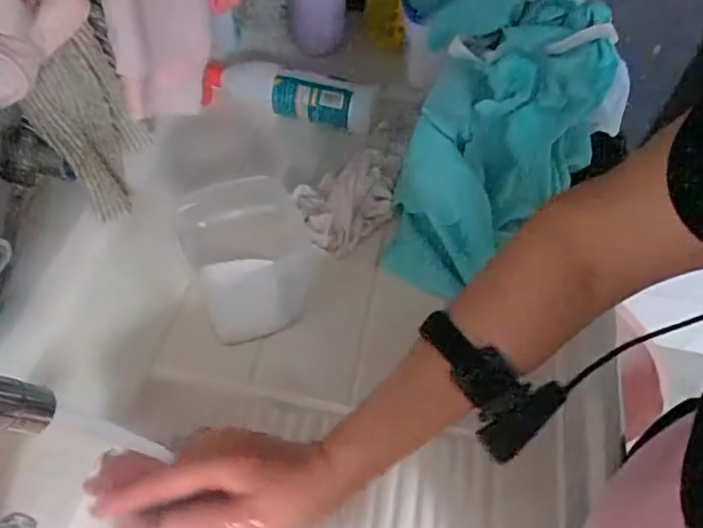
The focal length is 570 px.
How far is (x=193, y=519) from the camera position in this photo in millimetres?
360

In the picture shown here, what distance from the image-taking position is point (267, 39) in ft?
2.814

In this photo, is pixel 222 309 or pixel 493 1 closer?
pixel 222 309

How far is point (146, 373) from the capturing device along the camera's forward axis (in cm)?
54.5

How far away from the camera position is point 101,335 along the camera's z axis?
0.556 m

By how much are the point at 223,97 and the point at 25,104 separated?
0.265 metres

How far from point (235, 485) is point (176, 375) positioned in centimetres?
20.2

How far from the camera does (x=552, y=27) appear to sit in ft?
2.370

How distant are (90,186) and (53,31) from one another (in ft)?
0.468

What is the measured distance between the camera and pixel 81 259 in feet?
1.880

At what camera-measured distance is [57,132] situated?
53.3 cm

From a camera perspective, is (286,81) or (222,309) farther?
(286,81)

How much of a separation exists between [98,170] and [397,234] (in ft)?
1.034

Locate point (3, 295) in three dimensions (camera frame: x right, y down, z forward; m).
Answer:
(-0.316, 0.029, 0.515)

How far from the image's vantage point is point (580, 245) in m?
0.377

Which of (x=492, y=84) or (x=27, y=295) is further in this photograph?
(x=492, y=84)

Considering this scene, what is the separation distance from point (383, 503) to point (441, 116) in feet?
1.312

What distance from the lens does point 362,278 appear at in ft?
2.050

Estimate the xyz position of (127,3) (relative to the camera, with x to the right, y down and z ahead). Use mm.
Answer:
(-186, -215, 489)

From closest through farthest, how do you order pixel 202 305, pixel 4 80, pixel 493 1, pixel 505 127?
pixel 4 80, pixel 202 305, pixel 505 127, pixel 493 1

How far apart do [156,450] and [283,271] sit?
0.724ft

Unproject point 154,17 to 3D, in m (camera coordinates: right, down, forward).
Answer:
(-0.172, -0.214, 0.514)

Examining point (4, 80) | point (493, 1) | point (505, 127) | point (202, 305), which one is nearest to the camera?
point (4, 80)
